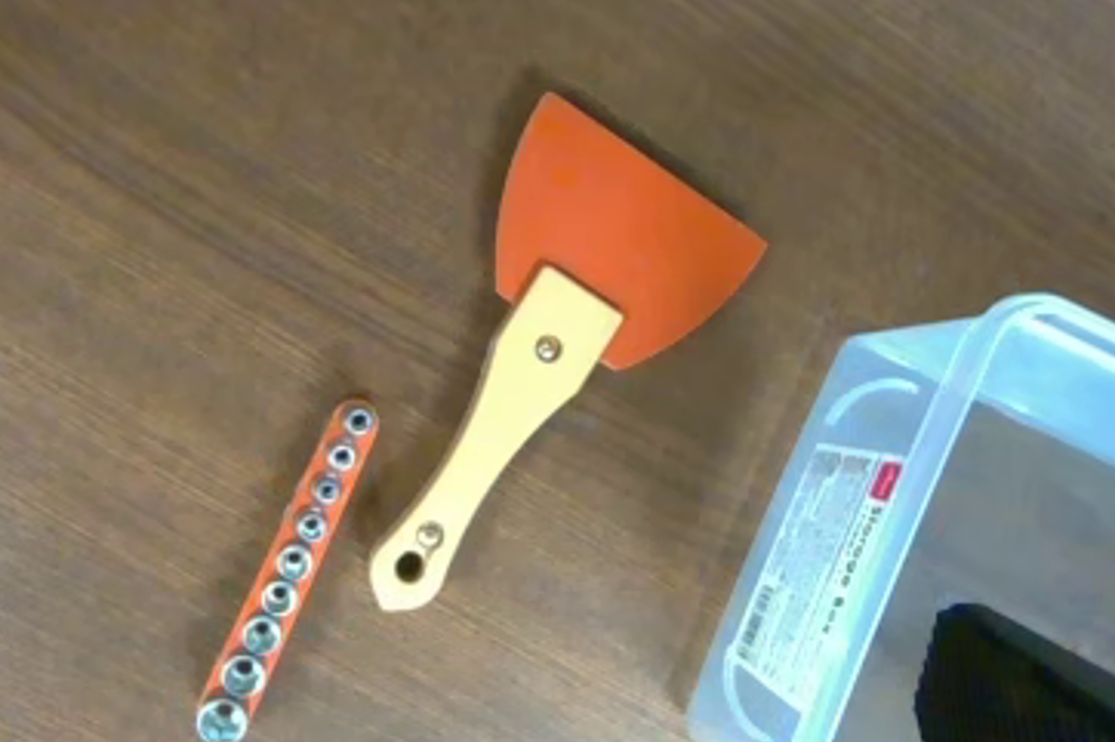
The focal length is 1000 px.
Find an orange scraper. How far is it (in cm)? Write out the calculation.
Location: (626, 260)
Edge pixels: (374, 575), (659, 166)
Size in pixels = sqrt((659 - 374)^2 + (575 - 166)^2) = 499 px
Real size ≈ 17.4 cm
Depth = focal length * real size / size in pixels = 1000 * 17.4 / 499 = 34.9 cm
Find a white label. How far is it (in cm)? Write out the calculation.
Location: (817, 555)
Edge pixels: (771, 687), (861, 451)
Size in pixels = sqrt((861 - 771)^2 + (687 - 451)^2) = 253 px
Real size ≈ 7.9 cm
Depth = focal length * real size / size in pixels = 1000 * 7.9 / 253 = 31.2 cm
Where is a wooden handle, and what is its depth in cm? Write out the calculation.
Location: (559, 327)
Edge pixels: (378, 601), (585, 291)
Size in pixels = sqrt((585 - 378)^2 + (601 - 291)^2) = 373 px
Real size ≈ 12.8 cm
Depth = focal length * real size / size in pixels = 1000 * 12.8 / 373 = 34.3 cm
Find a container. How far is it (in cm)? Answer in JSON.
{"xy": [1039, 472], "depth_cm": 39.1}
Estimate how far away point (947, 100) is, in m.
0.394
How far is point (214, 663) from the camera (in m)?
0.343
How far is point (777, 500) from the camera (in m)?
0.367
